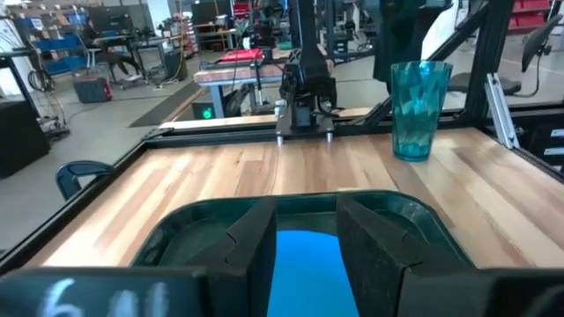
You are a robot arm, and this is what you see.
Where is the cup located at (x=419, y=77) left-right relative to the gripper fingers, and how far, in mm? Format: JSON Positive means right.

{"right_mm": 200}

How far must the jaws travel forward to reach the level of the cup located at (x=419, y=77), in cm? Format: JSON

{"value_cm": 36.3}

